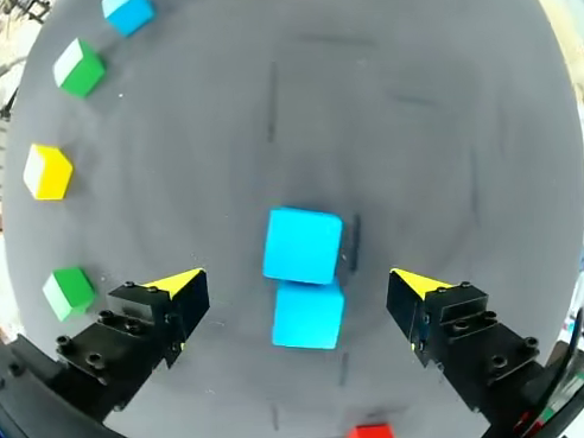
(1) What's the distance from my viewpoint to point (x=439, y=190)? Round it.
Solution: 0.13 m
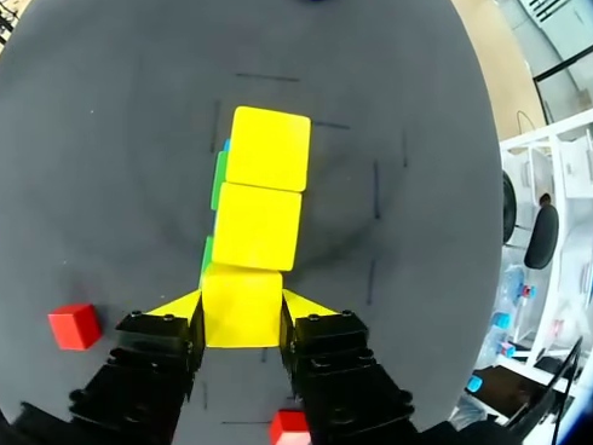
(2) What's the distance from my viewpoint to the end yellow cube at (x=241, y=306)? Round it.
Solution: 0.09 m
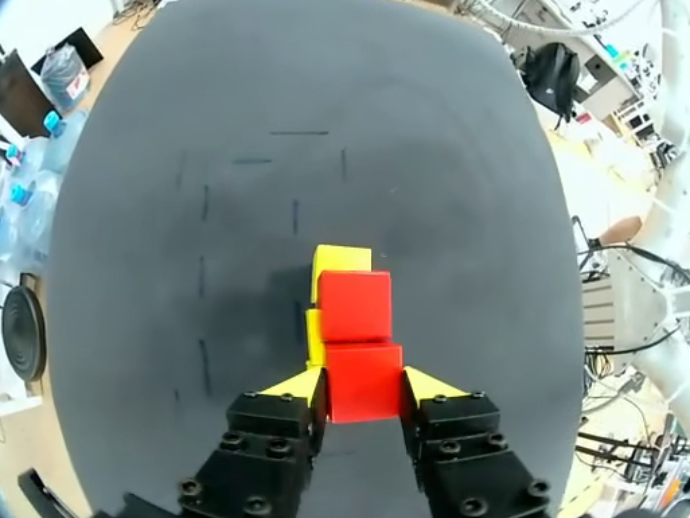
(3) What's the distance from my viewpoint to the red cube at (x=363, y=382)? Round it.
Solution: 0.10 m
